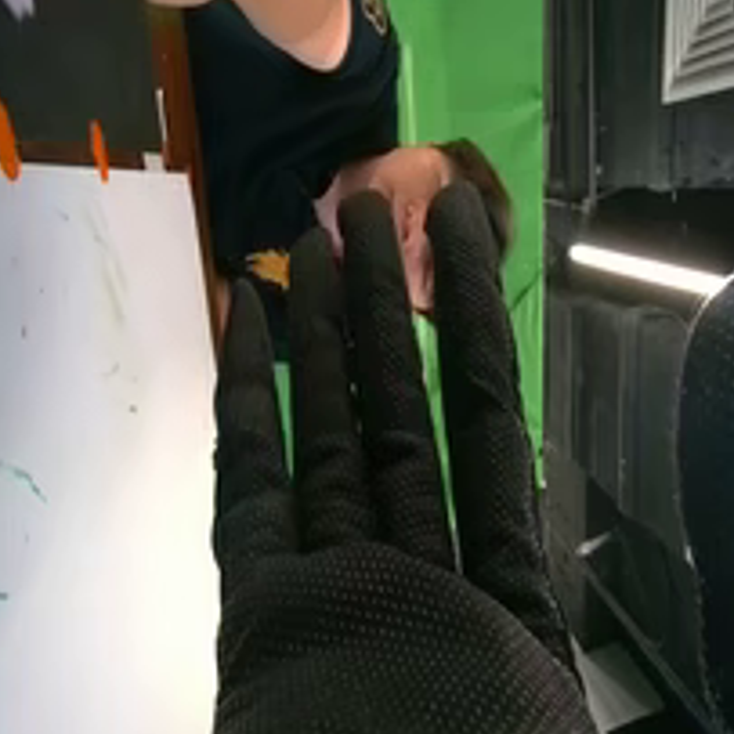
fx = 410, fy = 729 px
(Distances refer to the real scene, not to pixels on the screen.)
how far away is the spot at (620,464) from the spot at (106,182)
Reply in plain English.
Straight line: 2.85 m.
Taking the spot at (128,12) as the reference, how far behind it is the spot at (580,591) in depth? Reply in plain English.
Just about 2.62 m.
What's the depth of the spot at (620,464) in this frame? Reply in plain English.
The camera is 2.48 m from the spot at (620,464).
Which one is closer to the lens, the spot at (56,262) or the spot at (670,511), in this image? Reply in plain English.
The spot at (56,262) is closer.
